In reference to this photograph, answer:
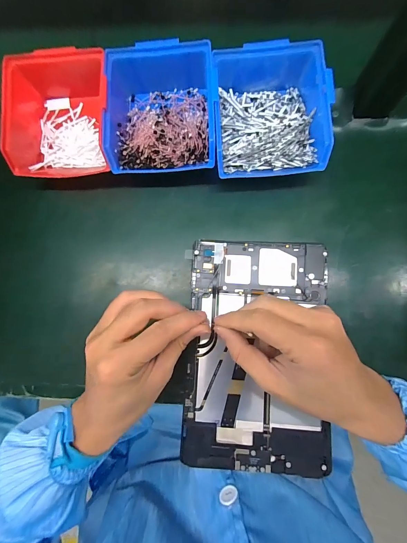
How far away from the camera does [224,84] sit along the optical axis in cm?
34.0

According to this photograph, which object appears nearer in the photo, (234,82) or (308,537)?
(308,537)

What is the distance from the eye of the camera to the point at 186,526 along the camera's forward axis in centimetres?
27.7

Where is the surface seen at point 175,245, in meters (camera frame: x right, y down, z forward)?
(-0.036, -0.034, 0.346)

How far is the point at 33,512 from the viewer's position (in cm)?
22.9

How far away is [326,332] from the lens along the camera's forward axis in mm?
191

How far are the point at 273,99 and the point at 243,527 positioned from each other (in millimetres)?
465

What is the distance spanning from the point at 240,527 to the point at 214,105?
0.412m

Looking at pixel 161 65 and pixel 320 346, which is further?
pixel 161 65

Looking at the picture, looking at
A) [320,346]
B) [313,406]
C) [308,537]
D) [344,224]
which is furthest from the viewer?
[344,224]

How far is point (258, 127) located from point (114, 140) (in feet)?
0.568

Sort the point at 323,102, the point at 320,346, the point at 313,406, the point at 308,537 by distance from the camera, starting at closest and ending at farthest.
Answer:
the point at 320,346 < the point at 313,406 < the point at 308,537 < the point at 323,102

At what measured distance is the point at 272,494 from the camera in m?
0.285

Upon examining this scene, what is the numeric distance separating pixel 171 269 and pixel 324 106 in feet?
0.811

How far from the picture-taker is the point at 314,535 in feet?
0.815

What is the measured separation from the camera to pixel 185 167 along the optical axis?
32.1cm

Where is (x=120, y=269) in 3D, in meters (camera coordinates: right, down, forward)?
(-0.104, -0.002, 0.343)

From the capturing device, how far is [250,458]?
0.279 metres

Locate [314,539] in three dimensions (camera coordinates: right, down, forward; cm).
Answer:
(10.0, 24.1, 24.5)

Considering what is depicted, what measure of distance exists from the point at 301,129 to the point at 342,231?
133 millimetres

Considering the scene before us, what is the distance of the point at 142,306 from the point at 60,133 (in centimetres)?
28.1

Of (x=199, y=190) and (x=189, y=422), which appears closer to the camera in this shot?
(x=189, y=422)

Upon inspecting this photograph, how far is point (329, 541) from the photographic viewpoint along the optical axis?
9.55 inches
